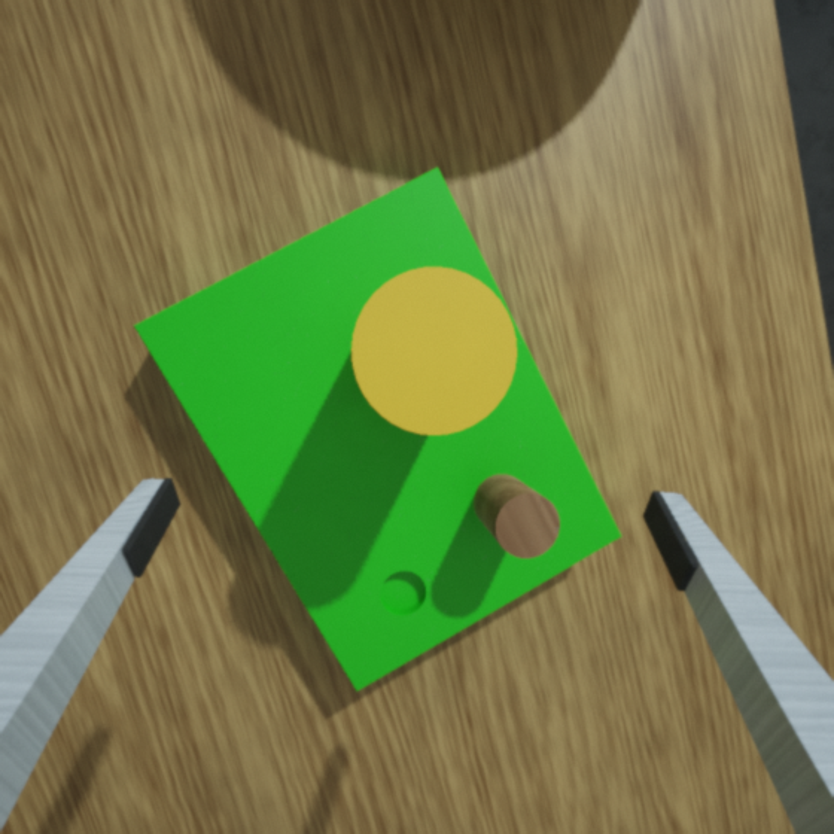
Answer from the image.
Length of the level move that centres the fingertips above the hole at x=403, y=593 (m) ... 0.061
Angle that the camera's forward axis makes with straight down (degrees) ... 8
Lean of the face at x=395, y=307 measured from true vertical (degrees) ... 90
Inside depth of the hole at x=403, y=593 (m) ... 0.005
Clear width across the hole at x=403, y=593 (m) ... 0.018
